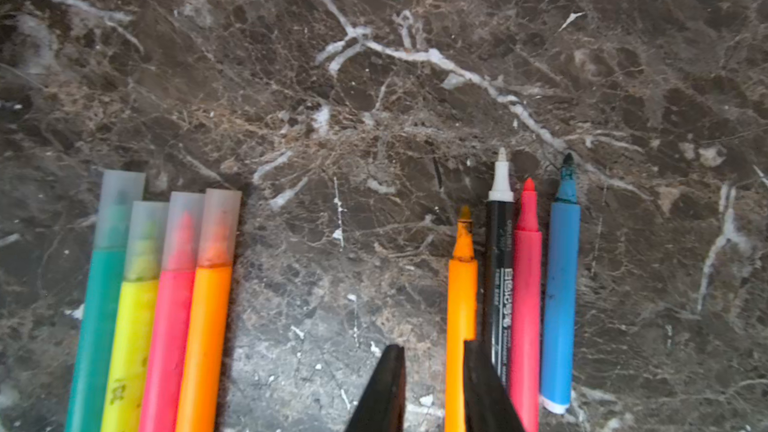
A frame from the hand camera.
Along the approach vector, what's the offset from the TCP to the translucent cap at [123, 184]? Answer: 77 mm
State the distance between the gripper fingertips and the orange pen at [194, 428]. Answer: 141 mm
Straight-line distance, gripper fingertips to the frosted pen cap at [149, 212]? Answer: 157 mm
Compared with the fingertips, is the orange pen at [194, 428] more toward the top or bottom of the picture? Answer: bottom
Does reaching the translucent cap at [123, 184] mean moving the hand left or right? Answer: left
